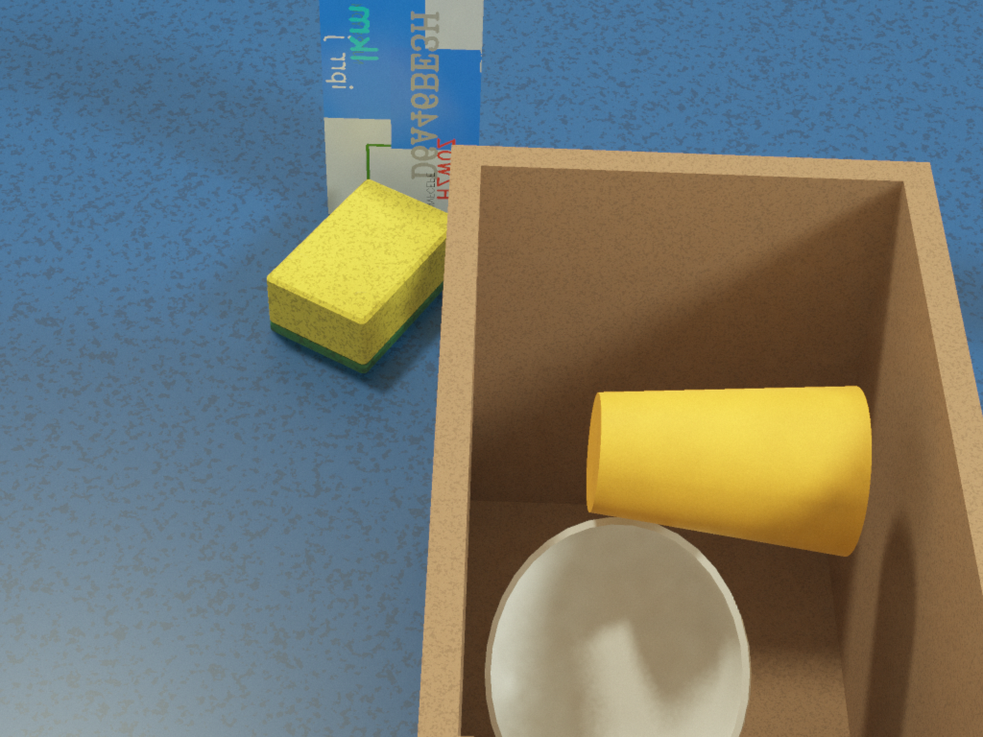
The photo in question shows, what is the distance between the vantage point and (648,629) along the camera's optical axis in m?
0.77

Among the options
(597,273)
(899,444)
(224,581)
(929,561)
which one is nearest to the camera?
(929,561)

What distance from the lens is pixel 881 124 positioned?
3.815 feet

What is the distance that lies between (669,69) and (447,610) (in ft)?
2.08

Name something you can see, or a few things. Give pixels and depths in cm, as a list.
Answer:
- bowl (617, 640): 78.1 cm

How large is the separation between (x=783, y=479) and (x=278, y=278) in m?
0.36

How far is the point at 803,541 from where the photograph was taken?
2.419 feet

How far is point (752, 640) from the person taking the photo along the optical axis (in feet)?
2.93

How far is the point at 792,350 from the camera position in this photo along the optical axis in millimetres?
864

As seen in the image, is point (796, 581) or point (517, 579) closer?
point (517, 579)

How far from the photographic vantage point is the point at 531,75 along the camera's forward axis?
3.891 ft

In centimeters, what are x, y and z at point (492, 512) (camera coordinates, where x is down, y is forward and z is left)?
(7.1, 94.1, -0.1)

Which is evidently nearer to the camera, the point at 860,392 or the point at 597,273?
the point at 860,392

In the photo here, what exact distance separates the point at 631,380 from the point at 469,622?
137 mm

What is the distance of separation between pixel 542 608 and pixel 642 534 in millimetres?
60

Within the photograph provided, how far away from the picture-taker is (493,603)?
0.90 m

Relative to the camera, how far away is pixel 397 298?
1.00m

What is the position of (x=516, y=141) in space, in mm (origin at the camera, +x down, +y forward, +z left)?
(-136, 1142, -15)
